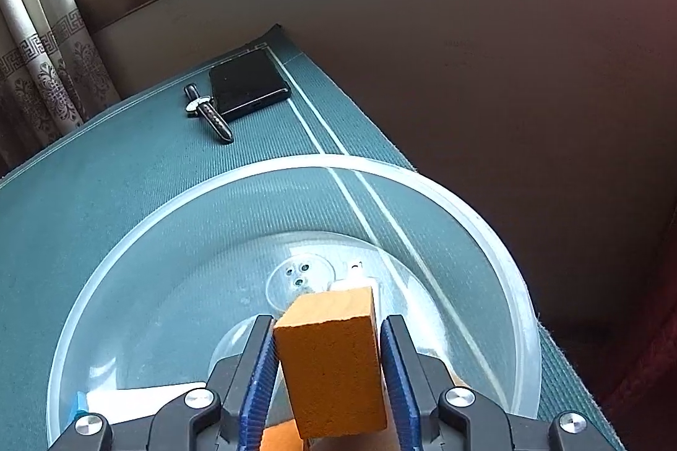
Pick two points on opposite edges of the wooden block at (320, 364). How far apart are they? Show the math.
Real span ≈ 2.8 cm
Edges: (282, 369), (378, 358)
Apparent span = √((378 − 282)² + (369 − 358)²) = 97 px
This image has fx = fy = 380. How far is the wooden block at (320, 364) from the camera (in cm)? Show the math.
Distance = focal length × real span / apparent span = 380 × 2.8 / 97 = 11.0 cm
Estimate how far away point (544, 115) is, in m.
0.441
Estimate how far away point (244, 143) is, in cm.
30.9
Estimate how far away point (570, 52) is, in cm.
36.4
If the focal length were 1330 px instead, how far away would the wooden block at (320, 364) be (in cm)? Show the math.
Distance = focal length × real span / apparent span = 1330 × 2.8 / 97 = 38.4 cm
